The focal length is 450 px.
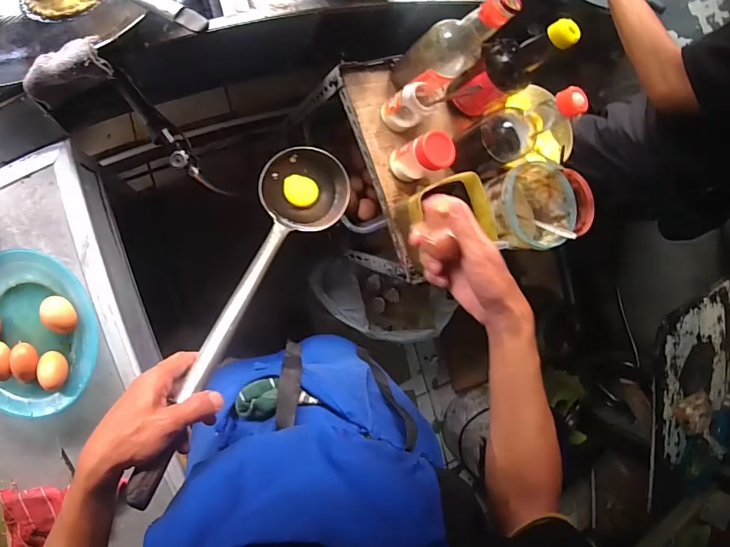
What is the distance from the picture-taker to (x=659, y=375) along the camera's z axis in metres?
0.793

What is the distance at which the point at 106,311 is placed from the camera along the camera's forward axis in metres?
0.502

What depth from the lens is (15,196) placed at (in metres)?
0.461

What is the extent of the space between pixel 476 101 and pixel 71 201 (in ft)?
1.927

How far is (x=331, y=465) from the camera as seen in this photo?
0.350m

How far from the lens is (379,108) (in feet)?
2.152

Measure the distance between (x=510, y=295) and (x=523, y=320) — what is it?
2.7 centimetres

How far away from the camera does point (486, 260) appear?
42.9 centimetres

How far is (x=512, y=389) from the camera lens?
425mm

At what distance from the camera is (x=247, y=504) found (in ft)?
0.974

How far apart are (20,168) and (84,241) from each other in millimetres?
151

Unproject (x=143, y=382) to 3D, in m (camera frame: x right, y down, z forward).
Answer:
(-0.191, 0.094, 0.348)

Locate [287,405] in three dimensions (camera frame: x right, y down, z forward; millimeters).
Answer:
(-80, 140, 457)

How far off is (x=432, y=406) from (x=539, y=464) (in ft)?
3.755

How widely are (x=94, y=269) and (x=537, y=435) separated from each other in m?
0.552

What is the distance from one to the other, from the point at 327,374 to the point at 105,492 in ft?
0.998

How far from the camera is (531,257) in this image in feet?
5.231

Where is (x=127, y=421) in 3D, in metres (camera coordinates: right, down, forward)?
(-0.191, 0.120, 0.315)
